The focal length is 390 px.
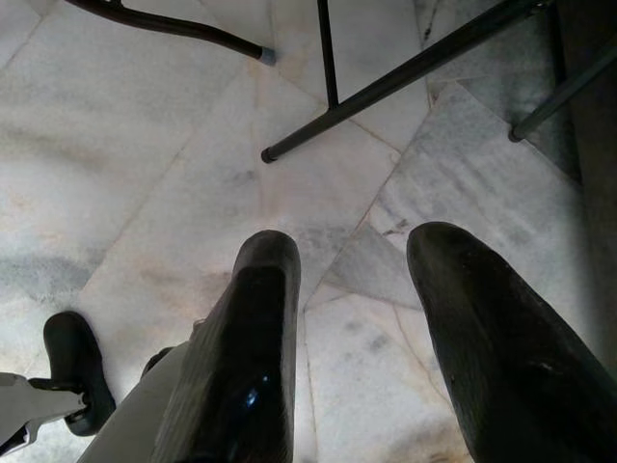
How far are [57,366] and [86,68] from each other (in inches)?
19.08

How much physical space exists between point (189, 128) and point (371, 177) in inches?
12.64

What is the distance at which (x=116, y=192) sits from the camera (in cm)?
64.5

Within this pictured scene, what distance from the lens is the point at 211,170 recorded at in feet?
2.146

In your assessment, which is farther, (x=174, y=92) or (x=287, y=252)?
(x=174, y=92)

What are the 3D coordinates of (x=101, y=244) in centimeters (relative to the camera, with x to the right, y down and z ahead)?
(-34.4, 2.6, 64.0)

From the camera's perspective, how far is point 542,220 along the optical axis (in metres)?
0.681

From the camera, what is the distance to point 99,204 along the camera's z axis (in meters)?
0.643

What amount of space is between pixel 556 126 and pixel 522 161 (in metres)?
0.090

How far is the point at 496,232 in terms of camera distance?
2.219ft

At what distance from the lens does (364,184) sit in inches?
26.20

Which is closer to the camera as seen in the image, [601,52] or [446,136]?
[601,52]

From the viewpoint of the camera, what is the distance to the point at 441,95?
0.680 meters

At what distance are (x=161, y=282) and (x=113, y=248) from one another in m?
0.098

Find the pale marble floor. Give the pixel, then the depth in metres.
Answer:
[146, 164], 0.650 metres

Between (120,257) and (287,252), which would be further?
(120,257)

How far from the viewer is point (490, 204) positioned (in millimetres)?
677

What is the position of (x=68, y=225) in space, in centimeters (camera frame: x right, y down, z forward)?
(-39.9, -0.6, 64.0)
